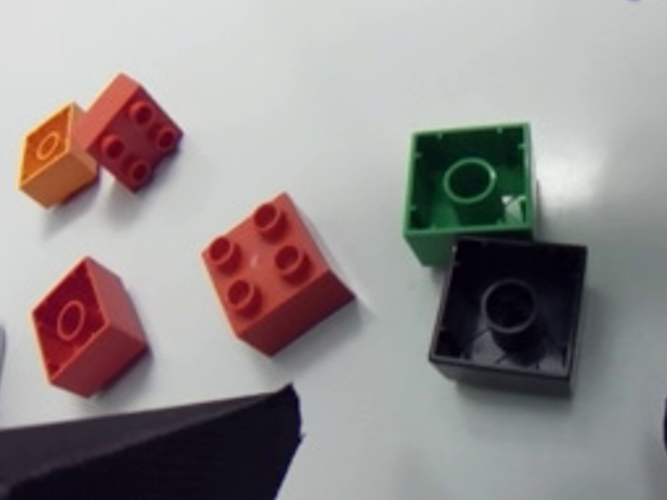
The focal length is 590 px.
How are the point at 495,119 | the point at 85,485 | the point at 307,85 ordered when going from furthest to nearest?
the point at 307,85
the point at 495,119
the point at 85,485

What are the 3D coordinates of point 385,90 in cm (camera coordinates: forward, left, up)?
(19.9, -1.7, 5.5)

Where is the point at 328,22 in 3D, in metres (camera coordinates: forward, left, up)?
(0.228, 0.005, 0.091)

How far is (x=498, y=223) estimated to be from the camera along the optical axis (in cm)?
14.9

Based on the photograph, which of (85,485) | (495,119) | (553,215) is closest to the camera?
(85,485)

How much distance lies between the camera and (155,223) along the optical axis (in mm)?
214

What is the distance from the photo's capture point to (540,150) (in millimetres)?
166

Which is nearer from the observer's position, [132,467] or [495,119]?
[132,467]

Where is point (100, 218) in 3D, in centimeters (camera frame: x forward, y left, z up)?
(23.0, 9.6, 1.2)

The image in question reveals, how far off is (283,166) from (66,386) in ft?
0.341

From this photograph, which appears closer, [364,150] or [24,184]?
[364,150]

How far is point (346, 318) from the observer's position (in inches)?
6.57

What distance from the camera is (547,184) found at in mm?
160

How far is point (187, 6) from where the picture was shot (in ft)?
0.911

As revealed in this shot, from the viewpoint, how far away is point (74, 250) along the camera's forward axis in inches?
9.00

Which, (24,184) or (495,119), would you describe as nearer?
(495,119)

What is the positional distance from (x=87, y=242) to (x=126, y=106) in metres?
0.057

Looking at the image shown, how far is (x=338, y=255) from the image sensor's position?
17.7 cm

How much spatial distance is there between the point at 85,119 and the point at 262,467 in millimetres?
167

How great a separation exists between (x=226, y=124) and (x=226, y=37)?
0.053m

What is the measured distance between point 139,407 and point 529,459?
0.400 feet

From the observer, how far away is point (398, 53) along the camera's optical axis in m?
0.205

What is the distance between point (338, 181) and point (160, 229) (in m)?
0.071
